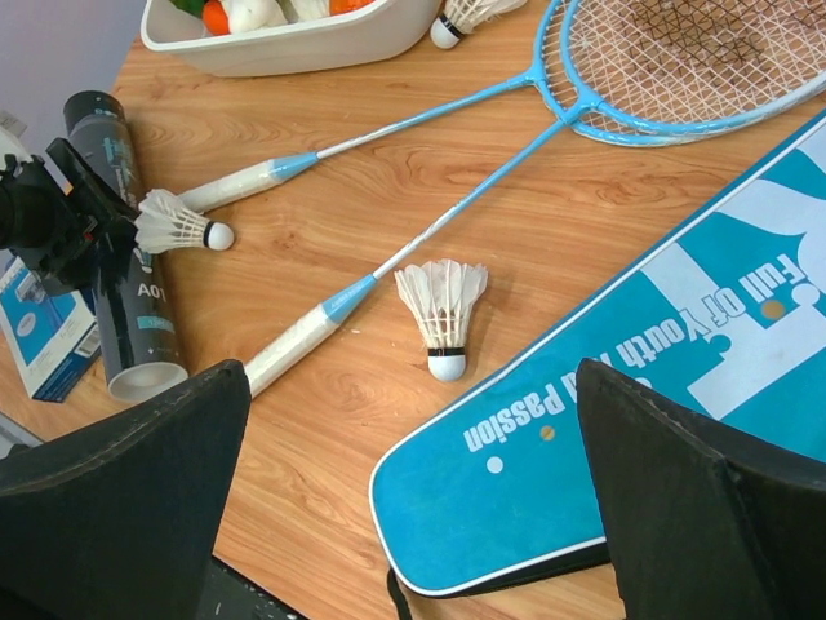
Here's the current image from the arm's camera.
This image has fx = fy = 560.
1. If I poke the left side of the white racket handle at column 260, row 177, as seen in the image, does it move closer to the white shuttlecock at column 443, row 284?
Yes
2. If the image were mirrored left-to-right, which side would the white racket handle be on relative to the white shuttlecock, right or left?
Right
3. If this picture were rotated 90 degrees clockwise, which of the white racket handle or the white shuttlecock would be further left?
The white shuttlecock
